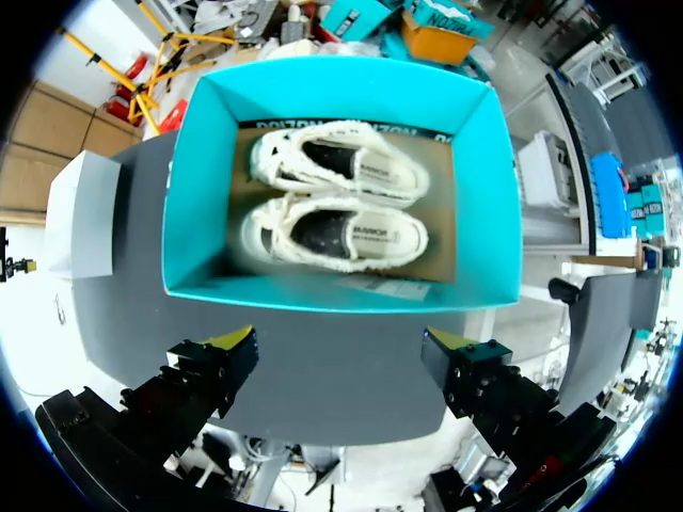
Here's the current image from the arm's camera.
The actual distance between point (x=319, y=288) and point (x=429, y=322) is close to 212 mm.
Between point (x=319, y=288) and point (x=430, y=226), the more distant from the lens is point (x=430, y=226).
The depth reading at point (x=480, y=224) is 274 mm.
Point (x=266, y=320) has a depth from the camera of 350 mm.
